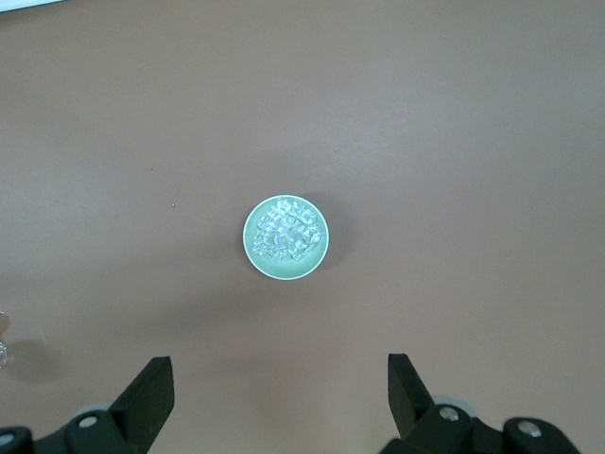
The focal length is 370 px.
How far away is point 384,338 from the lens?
0.644 metres

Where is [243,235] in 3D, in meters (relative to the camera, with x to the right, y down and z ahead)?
(-0.095, 0.010, 0.571)

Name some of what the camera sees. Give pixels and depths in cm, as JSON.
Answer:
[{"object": "ice", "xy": [286, 232], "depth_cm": 59.1}]

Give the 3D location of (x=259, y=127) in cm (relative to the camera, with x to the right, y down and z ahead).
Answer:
(-7.5, -16.7, 60.4)

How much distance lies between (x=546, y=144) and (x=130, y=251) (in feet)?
2.377

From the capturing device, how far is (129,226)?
63.0 cm

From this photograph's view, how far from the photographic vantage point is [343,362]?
65.2cm

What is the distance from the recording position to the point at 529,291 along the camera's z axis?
2.061ft

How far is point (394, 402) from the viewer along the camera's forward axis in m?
0.134

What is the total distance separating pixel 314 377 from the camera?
25.86 inches

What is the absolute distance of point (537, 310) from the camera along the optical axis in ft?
2.073

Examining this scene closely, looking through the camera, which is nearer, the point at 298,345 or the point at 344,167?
the point at 344,167

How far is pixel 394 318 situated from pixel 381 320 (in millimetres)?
23

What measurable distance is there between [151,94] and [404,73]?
1.360ft

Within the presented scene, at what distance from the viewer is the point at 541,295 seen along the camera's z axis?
62.8 centimetres

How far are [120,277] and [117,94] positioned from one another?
31.2 cm
